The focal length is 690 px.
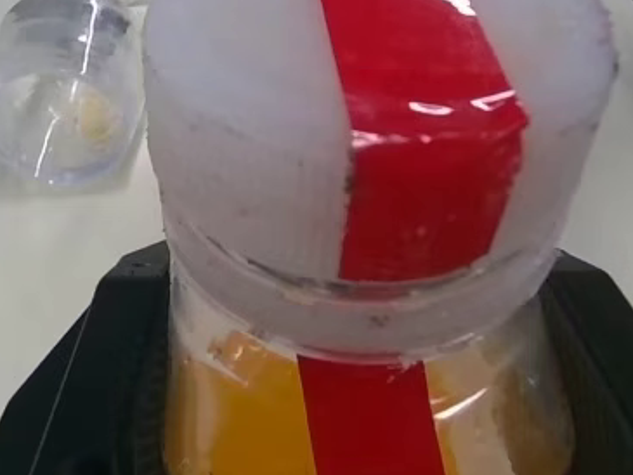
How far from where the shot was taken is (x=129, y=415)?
60 millimetres

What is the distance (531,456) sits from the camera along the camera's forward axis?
6.8 centimetres

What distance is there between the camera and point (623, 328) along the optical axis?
7.1 cm

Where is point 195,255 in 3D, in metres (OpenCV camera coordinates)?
(-0.011, 0.002, 0.060)

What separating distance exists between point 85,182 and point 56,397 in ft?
0.80

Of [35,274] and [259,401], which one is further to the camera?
[35,274]

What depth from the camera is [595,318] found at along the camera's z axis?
2.84 inches

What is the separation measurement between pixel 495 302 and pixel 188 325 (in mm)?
29

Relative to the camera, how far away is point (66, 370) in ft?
0.21

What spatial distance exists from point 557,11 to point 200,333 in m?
0.04

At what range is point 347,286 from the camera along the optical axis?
58mm

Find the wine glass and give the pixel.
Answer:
(70, 85)

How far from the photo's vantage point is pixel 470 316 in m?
0.06

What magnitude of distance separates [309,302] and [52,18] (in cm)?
28.6

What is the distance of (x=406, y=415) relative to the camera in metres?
0.06

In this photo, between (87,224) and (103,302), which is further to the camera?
(87,224)

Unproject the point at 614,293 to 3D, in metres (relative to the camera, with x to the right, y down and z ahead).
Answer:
(0.032, 0.006, 0.075)
